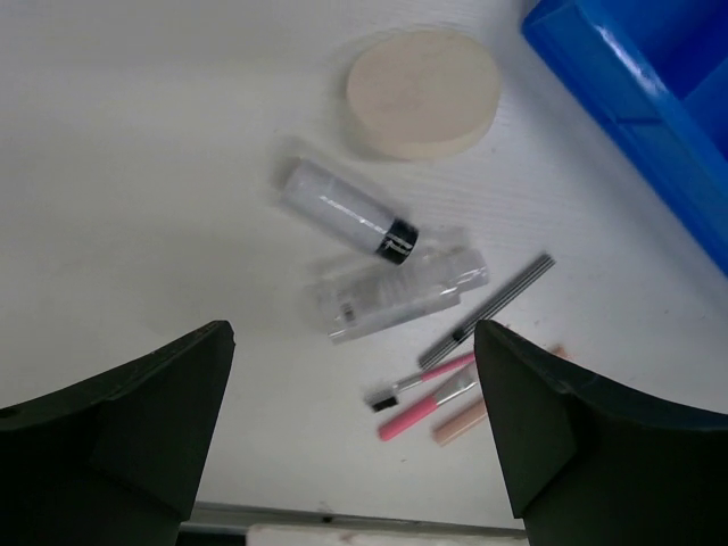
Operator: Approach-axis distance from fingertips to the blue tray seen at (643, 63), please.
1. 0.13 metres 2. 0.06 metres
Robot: 1
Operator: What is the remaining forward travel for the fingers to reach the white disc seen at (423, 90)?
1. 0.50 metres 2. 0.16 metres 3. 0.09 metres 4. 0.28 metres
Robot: 2
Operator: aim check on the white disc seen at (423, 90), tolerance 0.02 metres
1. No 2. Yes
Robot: 1
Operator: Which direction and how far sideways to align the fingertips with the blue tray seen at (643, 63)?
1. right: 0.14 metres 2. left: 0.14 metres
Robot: 1
